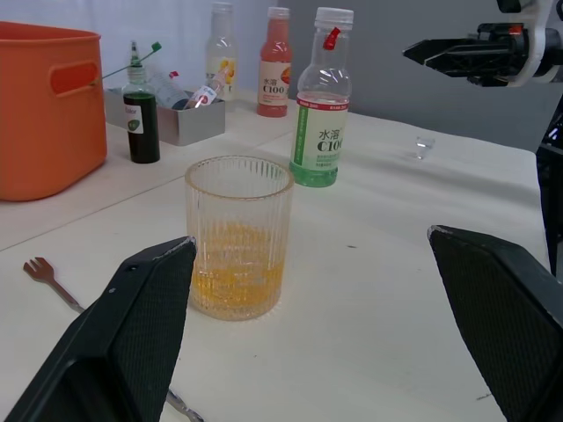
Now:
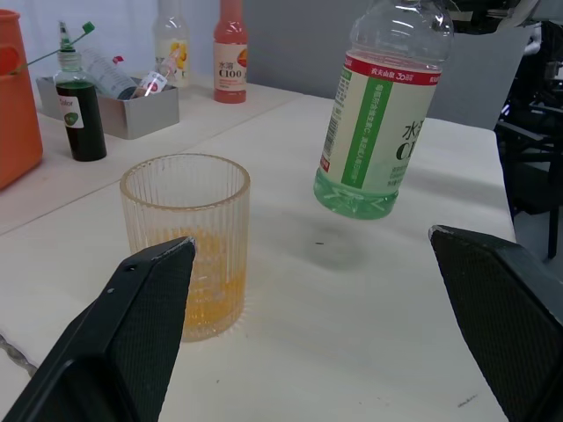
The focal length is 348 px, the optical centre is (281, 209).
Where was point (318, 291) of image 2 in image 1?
[350, 288]
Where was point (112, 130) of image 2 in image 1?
[165, 137]
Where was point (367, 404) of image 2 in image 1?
[391, 389]
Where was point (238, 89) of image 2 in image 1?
[280, 104]
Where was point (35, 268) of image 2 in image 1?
[100, 251]
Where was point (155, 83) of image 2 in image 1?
[205, 96]
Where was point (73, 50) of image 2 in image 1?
[140, 66]
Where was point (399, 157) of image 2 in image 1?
moved
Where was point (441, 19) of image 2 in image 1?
moved
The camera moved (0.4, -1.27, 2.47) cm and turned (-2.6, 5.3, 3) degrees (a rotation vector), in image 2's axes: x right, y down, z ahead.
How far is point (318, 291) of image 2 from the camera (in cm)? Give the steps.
Same point in image 1: (350, 288)
Lens distortion: small
With the camera's turn undone = (350, 288) rotated by (2.6, -5.3, -3) degrees = (320, 268)
Shift in y = 268 - 291 = -23 px
Pixels from centre = 268 - 209 = 59 px
Depth = (focal length * move down - pixels from centre * move ahead) / shift = (348 * (-1.27) - 59 * 2.47) / (-23) = (-441.96 - 145.73) / (-23) = -587.69 / (-23) = 25.6 cm
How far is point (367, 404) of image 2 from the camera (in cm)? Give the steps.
Same point in image 1: (391, 389)
Lens distortion: small
With the camera's turn undone = (391, 389) rotated by (2.6, -5.3, -3) degrees = (363, 360)
Shift in y = 360 - 404 = -44 px
Pixels from centre = 360 - 209 = 151 px
Depth = (focal length * move down - pixels from centre * move ahead) / shift = (348 * (-1.27) - 151 * 2.47) / (-44) = (-441.96 - 372.97) / (-44) = -814.93 / (-44) = 18.5 cm
